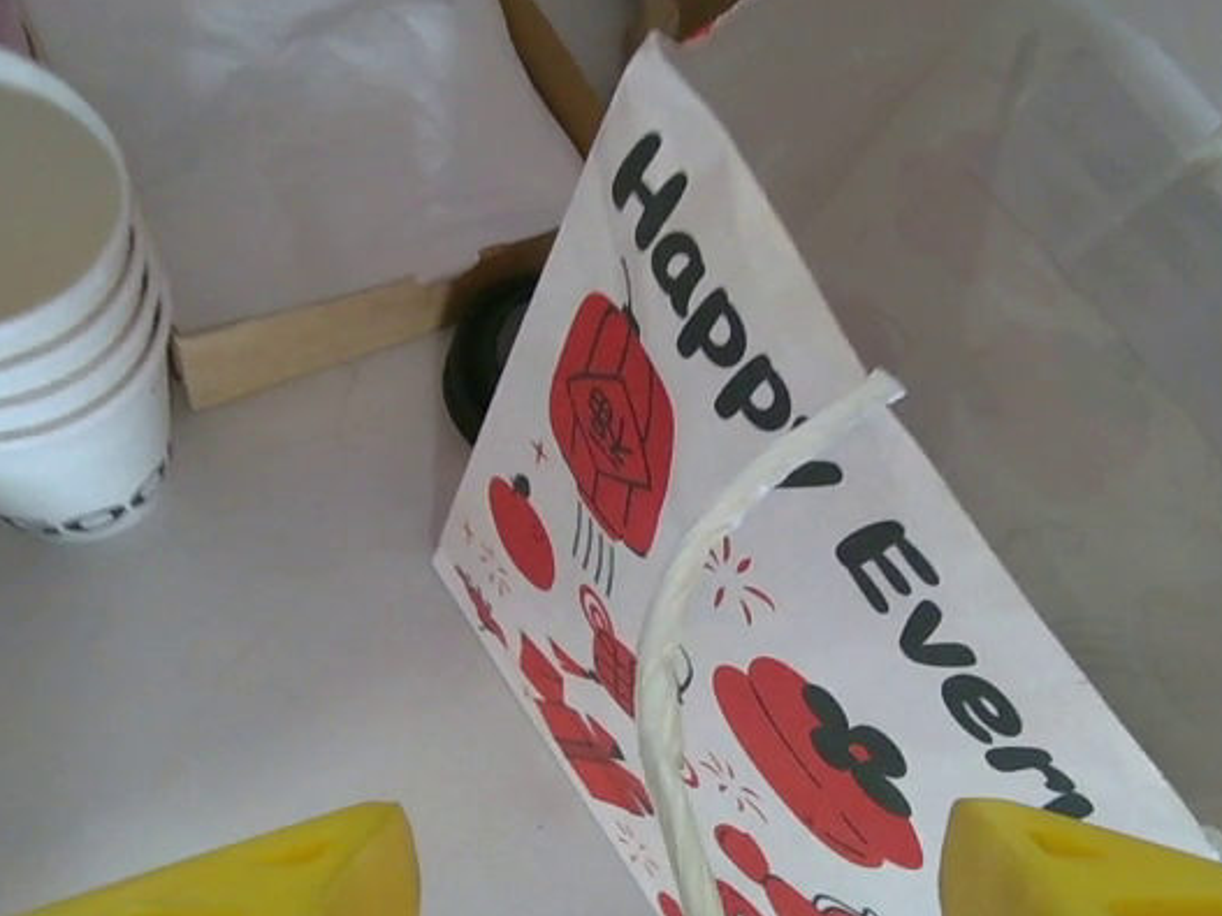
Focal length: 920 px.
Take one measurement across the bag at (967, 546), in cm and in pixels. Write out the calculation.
True size ≈ 13.9 cm
Opposite edges: (609, 114), (1188, 812)
Size in pixels = √((1188 − 609)² + (812 − 114)²) = 907 px
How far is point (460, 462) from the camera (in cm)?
39.1
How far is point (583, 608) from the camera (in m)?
0.257
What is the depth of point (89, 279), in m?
0.207
